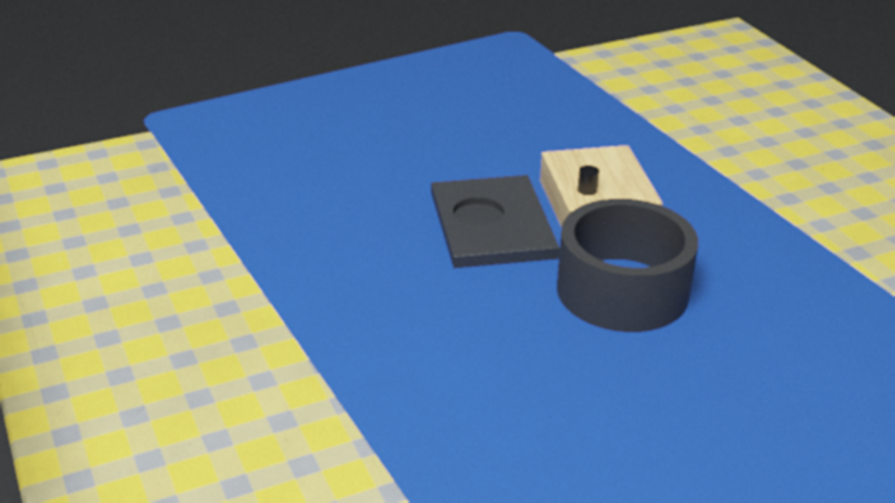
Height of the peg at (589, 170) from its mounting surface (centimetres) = 1.8
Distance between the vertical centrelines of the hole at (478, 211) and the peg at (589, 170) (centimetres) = 8.2
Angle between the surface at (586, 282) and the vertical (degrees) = 0
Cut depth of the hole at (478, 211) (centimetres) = 0.6
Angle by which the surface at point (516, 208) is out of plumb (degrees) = 90
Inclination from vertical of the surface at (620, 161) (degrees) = 90
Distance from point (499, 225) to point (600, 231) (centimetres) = 7.8
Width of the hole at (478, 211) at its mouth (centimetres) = 3.9
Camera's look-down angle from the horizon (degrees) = 35
